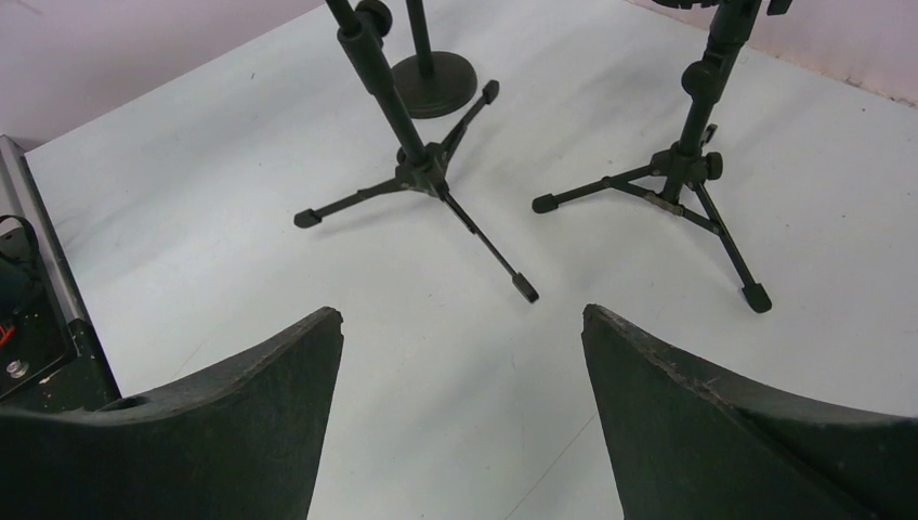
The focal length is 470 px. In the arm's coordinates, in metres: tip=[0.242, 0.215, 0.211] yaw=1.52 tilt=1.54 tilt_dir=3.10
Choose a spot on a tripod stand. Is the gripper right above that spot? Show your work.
Tripod stand: at (422, 159)
Spot straight below the gripper: (497, 469)
Gap right in the picture ~ -0.040 m
Gap up in the picture ~ 0.190 m
Picture right, in the arm's axes = (cos(yaw), sin(yaw)) = (cos(1.52), sin(1.52)) = (0.051, 0.999)
Picture up, in the arm's axes = (-sin(yaw), cos(yaw)) = (-0.999, 0.051)
Move = gap right * picture right + gap up * picture up = -0.040 * (0.051, 0.999) + 0.190 * (-0.999, 0.051) = (-0.192, -0.030) m
Target = tip + move = (0.242, 0.215) + (-0.192, -0.030) = (0.050, 0.185) m
Length of the move = sqrt((-0.192)**2 + (-0.030)**2) = 0.194 m
Lined up (within 0.02 m)? 0.194 >= 0.02, so no
